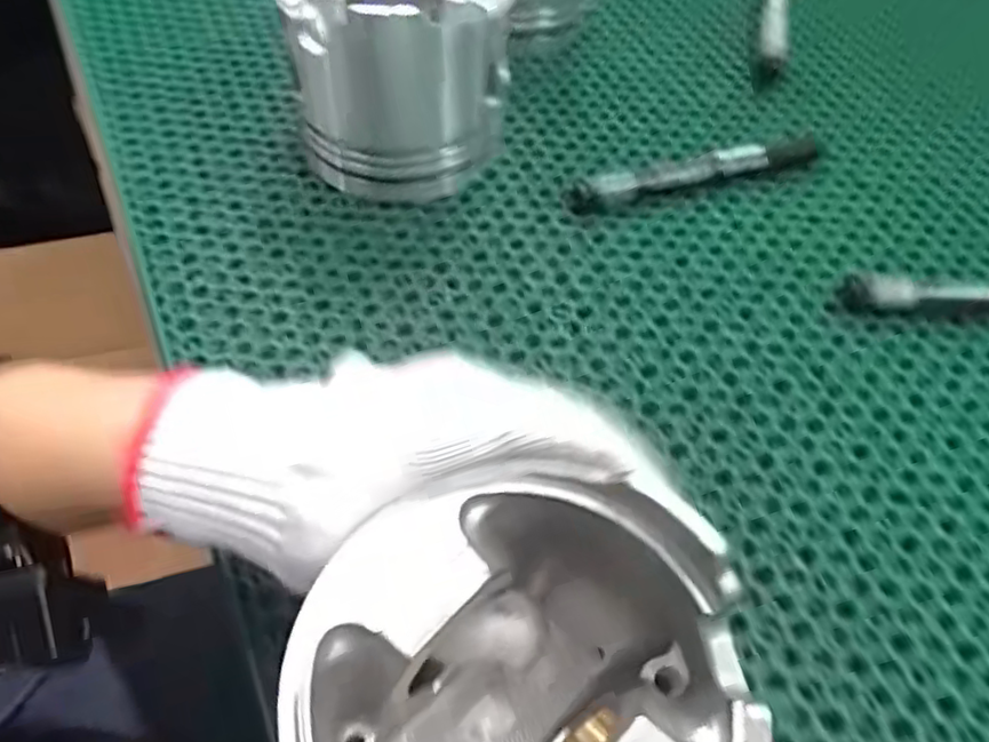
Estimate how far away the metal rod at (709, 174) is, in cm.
38.7
